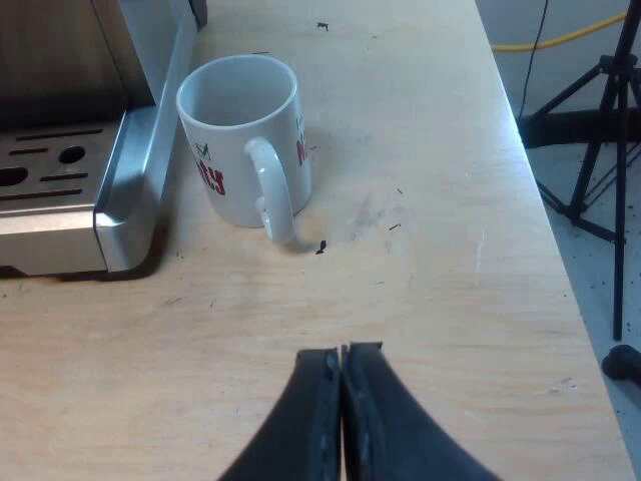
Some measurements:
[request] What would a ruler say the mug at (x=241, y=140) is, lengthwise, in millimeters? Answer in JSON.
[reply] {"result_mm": 123}
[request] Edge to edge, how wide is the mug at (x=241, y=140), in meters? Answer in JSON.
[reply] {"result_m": 0.077}
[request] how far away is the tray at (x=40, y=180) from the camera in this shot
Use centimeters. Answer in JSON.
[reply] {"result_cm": 42.7}
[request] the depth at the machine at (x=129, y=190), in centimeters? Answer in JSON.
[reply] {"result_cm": 41.8}
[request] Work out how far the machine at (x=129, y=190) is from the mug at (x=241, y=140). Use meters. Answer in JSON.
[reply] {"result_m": 0.089}
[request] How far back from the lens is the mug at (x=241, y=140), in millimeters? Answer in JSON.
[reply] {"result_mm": 391}
